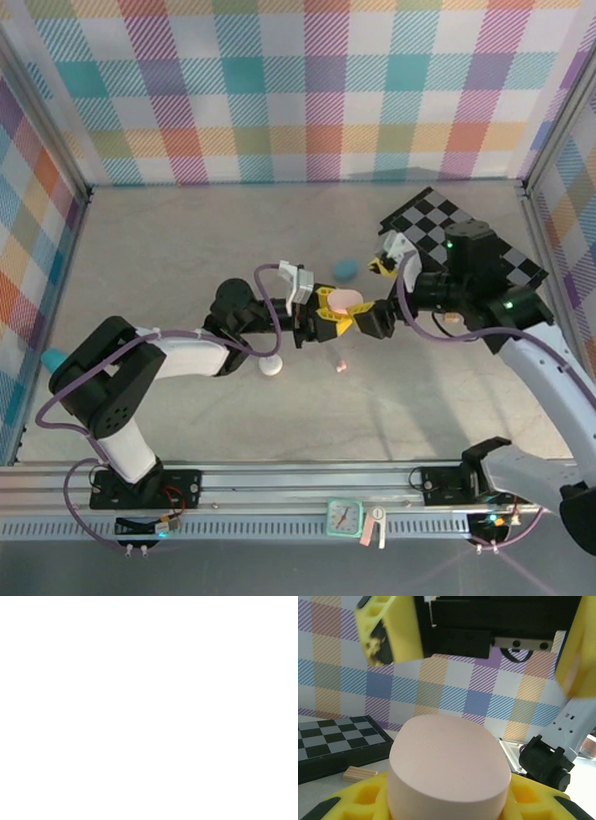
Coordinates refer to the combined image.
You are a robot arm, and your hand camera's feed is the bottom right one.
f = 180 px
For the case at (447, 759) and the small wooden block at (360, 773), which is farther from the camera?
The small wooden block is more distant.
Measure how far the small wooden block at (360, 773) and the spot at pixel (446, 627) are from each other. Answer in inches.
The distance is about 13.7 in.
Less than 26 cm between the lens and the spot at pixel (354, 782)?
No
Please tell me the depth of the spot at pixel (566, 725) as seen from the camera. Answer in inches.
I'd say 13.2 in.
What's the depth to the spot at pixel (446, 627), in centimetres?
Somewhere near 15.2 cm.
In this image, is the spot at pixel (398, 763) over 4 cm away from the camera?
Yes
